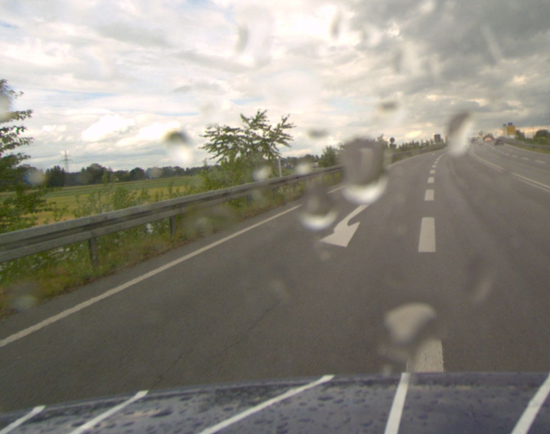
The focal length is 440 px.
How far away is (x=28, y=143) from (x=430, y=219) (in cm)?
1146

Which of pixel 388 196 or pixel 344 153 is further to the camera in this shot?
pixel 344 153

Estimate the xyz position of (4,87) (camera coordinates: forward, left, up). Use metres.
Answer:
(13.41, 6.51, 3.43)

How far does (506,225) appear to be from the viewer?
7.86 meters

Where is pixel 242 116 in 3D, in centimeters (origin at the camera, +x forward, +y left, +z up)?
(2915, 174, 634)

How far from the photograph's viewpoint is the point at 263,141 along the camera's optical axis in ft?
104

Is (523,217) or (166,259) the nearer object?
(166,259)

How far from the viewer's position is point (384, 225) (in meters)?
9.19

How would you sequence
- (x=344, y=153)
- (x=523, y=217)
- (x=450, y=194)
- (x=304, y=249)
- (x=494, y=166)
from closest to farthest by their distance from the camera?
(x=304, y=249) < (x=523, y=217) < (x=450, y=194) < (x=494, y=166) < (x=344, y=153)

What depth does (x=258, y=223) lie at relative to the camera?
10801 millimetres

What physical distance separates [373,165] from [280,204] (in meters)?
18.5

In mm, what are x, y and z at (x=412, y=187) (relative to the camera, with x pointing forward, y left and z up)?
(16463, -5372, 1052)

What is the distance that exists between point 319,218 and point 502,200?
17.0ft

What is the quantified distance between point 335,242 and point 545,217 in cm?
462

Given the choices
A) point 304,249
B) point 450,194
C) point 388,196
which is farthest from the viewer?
point 388,196

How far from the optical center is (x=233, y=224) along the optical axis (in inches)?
439

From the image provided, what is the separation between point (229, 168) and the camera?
80.9ft

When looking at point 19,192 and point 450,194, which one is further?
point 19,192

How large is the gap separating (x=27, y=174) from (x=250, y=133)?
17.4 m

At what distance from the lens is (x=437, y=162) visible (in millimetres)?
33849

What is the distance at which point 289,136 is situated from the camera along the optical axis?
32.9 meters

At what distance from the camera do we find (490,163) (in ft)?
95.1

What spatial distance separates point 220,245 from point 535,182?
1262cm
